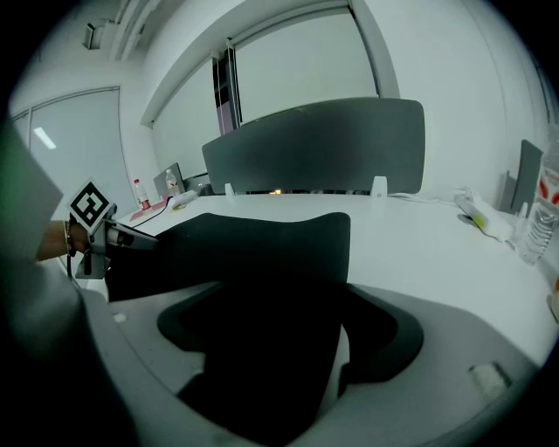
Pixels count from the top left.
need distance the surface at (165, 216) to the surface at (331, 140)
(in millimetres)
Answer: 676 mm
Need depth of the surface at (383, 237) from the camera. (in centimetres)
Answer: 17.6 cm
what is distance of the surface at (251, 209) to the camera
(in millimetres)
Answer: 361 mm
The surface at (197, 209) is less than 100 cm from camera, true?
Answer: yes
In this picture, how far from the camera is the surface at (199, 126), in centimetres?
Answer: 70.3 cm
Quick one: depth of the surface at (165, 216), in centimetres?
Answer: 45.9 cm
